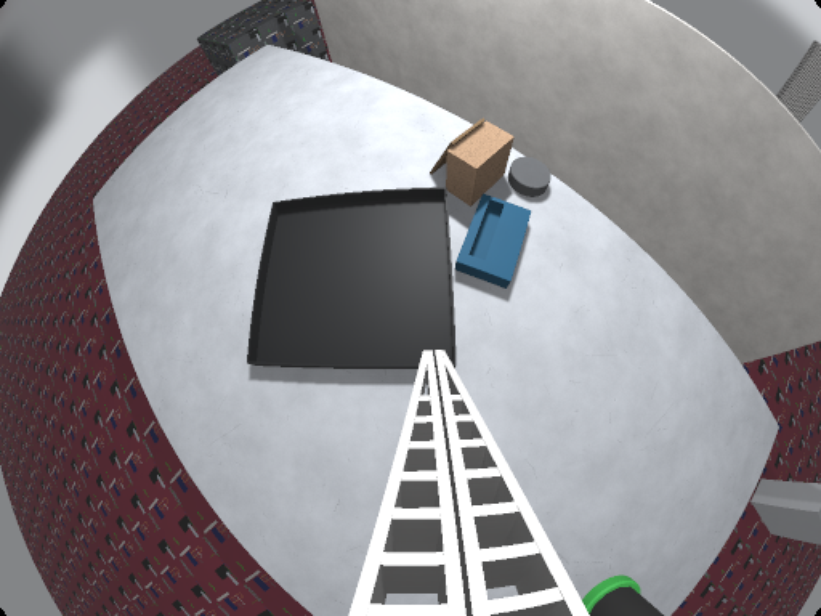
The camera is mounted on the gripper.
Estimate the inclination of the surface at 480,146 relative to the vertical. 90°
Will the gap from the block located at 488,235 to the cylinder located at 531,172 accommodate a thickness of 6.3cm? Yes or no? no
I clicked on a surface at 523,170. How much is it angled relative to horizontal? 1°
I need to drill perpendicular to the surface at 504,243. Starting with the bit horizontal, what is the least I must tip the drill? 90°
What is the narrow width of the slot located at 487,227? 2.0cm
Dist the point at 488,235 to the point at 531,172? 11.8cm
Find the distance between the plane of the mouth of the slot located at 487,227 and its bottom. 1.8cm
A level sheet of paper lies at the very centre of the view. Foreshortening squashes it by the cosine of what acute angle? 17°
